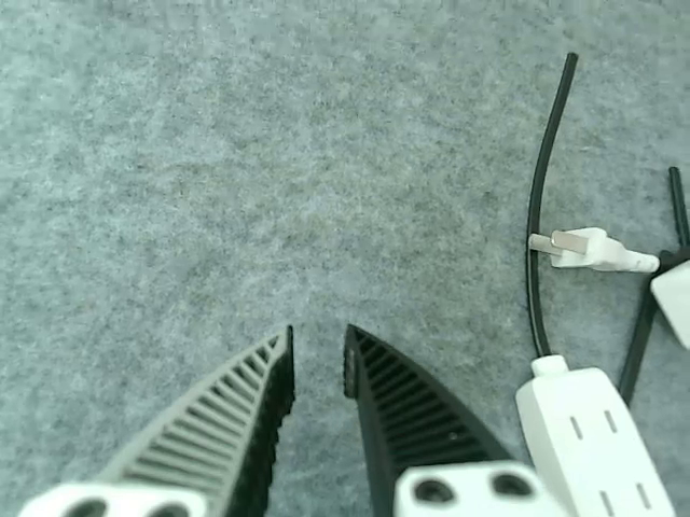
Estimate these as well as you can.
Of the plug at pixel (591,247) and the surface at (559,195), the more remote from the camera is the surface at (559,195).
The socket at pixel (587,424) sits 15.5 centimetres from the camera.
Looking at the surface at (268,64) and the surface at (313,253), what sits nearer the lens is the surface at (313,253).
